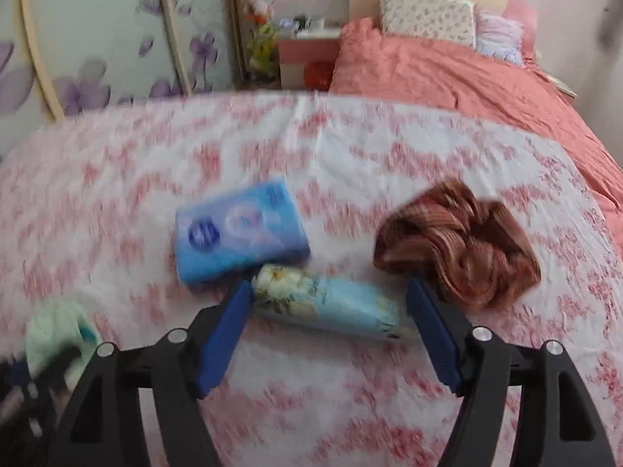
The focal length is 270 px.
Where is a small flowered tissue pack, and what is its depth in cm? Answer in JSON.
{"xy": [328, 301], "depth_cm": 11.5}
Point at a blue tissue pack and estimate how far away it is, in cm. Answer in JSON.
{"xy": [241, 236], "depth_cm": 13.6}
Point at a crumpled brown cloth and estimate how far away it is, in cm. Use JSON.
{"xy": [456, 245], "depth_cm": 11.9}
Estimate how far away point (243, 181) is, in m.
0.191
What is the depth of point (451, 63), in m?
1.171
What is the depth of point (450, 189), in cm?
14.4
